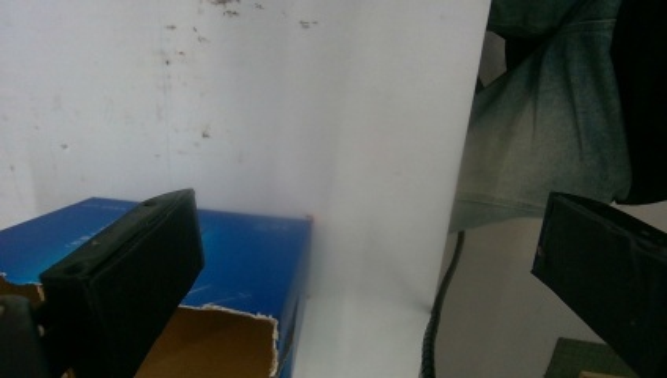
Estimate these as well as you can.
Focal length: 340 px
### Can you measure the surface at (222,255) to the surface at (327,189)? Roughly is fine. Don't use digits.
Thirteen centimetres.

### I need to know: is the surface at (327,189) over 20 centimetres from the camera?
Yes.

### I'm trying to tell which is farther from the camera, the surface at (222,255) or the surface at (282,289).
The surface at (222,255).

### When you look at this picture and think about how far things are from the camera, which would you say is nearer, the surface at (79,60) or the surface at (7,222)?
The surface at (79,60).

